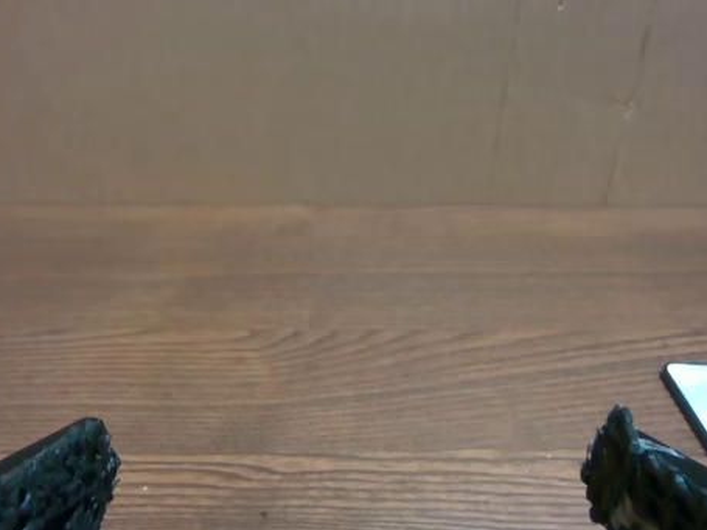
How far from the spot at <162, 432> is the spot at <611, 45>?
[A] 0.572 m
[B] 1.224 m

A

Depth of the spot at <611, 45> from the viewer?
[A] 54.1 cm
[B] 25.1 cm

A

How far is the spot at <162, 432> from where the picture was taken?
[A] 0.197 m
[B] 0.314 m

B

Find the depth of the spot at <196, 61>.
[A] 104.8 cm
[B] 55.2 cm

B

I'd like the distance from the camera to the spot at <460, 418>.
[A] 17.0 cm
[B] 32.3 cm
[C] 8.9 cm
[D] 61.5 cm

B

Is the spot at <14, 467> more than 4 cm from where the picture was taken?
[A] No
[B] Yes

B

